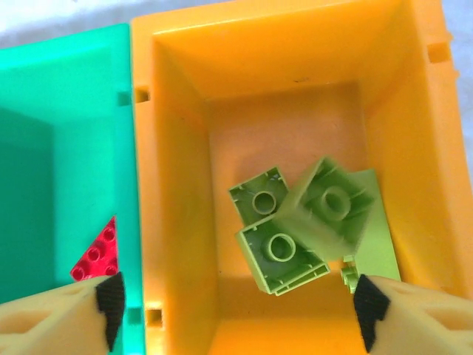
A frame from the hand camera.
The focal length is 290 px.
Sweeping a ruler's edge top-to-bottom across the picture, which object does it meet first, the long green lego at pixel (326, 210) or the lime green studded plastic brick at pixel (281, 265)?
the long green lego
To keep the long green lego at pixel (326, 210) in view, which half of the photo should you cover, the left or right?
left
